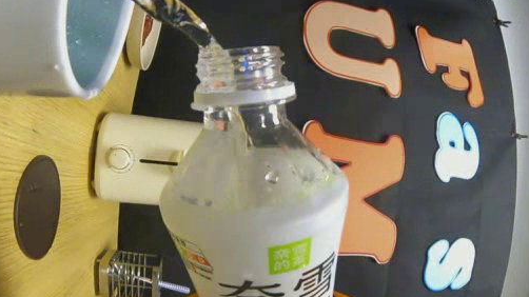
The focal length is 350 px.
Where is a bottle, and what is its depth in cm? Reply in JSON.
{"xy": [265, 244], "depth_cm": 8.2}
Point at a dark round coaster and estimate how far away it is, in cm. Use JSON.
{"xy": [38, 205], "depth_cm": 23.9}
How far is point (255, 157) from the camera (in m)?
0.089
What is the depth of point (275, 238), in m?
0.082
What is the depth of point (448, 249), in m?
0.970
